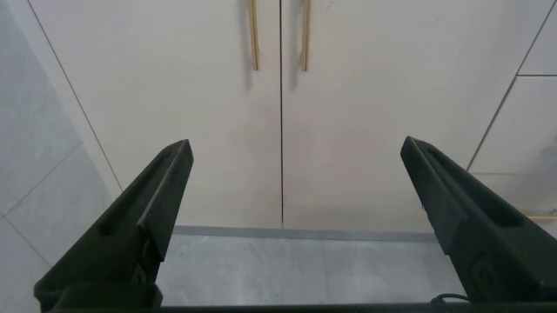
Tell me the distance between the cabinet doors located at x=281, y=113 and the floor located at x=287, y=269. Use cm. Roughly 45.0 centimetres.
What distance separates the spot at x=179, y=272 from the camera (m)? 0.762 metres.
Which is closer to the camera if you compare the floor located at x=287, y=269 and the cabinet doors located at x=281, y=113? That would be the cabinet doors.
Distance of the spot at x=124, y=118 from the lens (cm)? Estimated at 54.5 centimetres.
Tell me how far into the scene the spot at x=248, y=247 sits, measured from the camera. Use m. I'd say 0.812 metres.
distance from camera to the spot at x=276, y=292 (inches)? About 28.5 inches from the camera.
